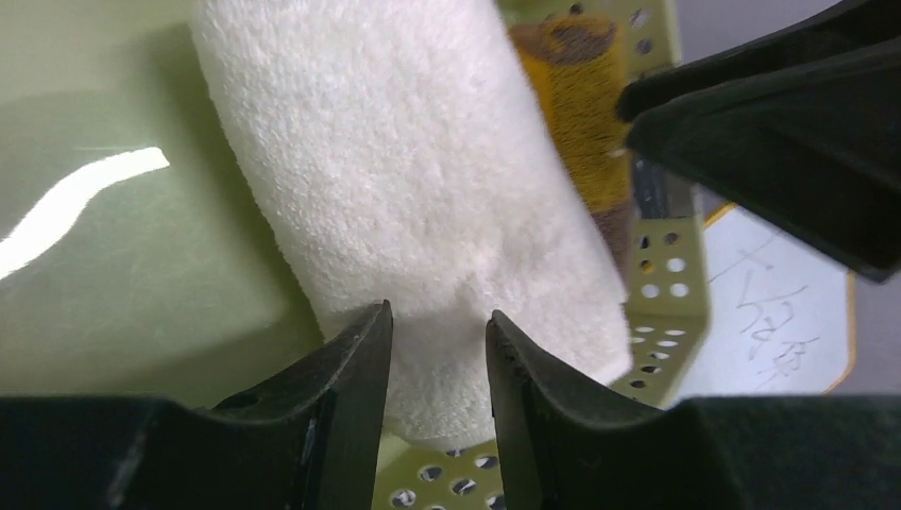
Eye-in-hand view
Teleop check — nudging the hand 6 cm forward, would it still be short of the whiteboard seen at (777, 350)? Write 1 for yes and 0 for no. 1
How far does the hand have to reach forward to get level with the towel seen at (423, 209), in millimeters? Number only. 17
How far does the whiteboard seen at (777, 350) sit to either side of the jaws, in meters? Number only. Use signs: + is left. -0.290
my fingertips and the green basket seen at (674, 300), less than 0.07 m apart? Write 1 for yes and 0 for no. 0
